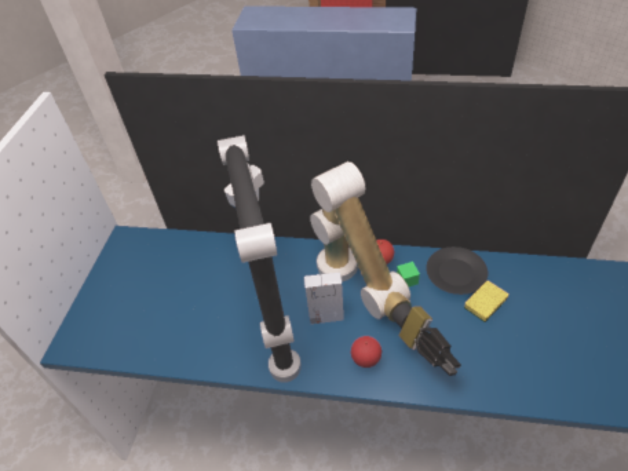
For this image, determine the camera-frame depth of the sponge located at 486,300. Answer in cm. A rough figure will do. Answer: 141
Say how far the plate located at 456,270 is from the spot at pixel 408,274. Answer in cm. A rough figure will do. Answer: 16
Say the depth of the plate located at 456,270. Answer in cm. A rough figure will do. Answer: 152
